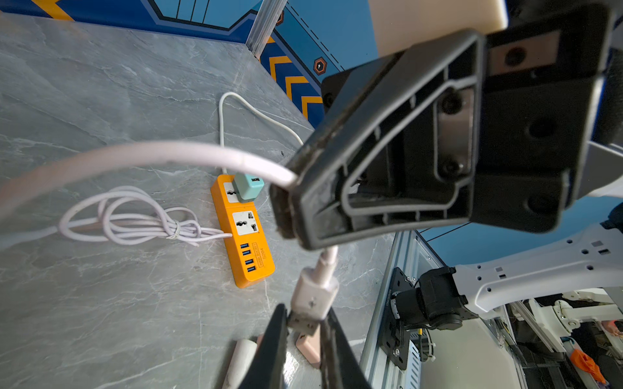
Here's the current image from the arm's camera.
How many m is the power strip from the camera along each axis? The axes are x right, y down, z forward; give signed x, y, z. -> (-0.075, 0.084, 0.302)
